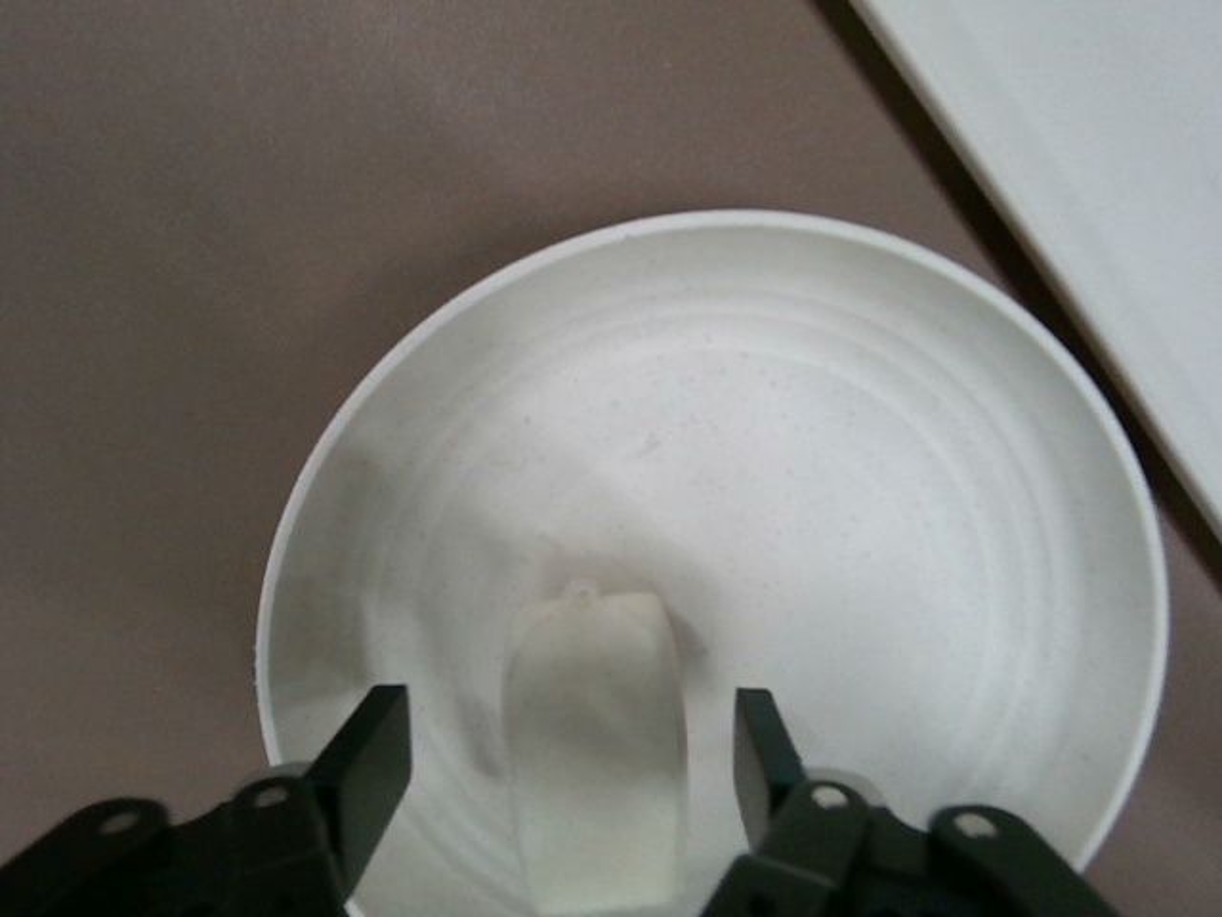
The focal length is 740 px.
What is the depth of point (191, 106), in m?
0.156
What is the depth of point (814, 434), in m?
0.174
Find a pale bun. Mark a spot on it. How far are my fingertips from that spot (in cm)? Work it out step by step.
Where the fingertips would meet: pixel (570, 746), depth: about 16.4 cm
Pale bun: pixel (596, 755), depth: about 14.9 cm
Ahead = object depth - fingertip depth = 14.9 - 16.4 = -1.5 cm
Right of the fingertips: about 0.6 cm
Down from the fingertips: about -0.4 cm
Straight-line distance = sqrt(ahead^2 + right^2 + down^2) = sqrt((-1.5)^2 + 0.6^2 + (-0.4)^2) = 1.7 cm
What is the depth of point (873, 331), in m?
0.162
